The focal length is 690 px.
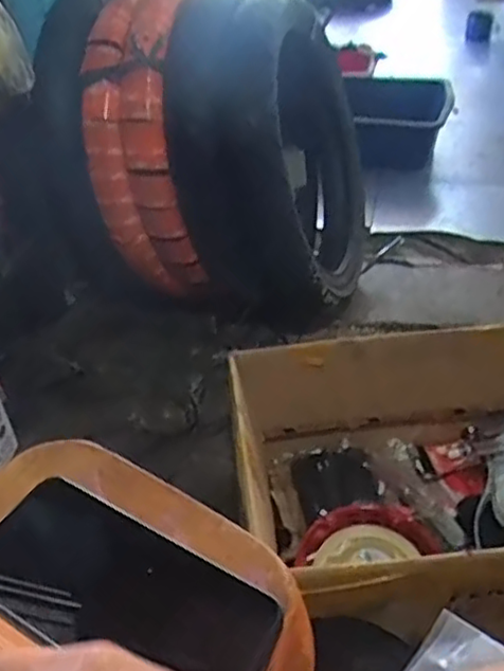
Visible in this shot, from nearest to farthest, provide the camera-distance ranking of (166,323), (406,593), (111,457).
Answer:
(111,457) → (406,593) → (166,323)

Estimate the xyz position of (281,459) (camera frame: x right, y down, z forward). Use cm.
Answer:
(4.2, 17.9, 99.9)

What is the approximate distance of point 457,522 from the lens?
91.8 cm

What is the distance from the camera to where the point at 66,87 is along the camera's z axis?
100.4cm

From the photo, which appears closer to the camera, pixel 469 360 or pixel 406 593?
pixel 406 593

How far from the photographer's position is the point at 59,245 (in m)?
1.101

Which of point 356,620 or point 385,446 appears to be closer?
point 356,620

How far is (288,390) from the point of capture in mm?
931

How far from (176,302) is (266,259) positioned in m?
0.190

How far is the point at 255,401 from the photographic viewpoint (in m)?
0.925

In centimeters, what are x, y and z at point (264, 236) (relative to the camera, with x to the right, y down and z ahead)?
(1.8, -15.1, 103.9)

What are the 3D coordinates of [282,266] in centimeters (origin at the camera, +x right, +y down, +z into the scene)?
(4.7, -10.9, 106.9)

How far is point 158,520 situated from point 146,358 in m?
0.791

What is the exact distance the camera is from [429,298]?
1.335 m

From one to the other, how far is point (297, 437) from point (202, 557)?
0.608 meters

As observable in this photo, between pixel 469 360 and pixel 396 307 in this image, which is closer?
pixel 469 360

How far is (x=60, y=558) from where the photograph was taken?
389 mm

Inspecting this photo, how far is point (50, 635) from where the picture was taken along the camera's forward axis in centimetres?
35.7

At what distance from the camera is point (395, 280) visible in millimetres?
1390

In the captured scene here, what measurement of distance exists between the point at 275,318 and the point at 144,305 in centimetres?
23.1

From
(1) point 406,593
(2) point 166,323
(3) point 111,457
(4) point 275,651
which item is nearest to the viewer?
(4) point 275,651

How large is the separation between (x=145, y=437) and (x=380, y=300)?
0.542 m

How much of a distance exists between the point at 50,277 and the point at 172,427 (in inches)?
13.26
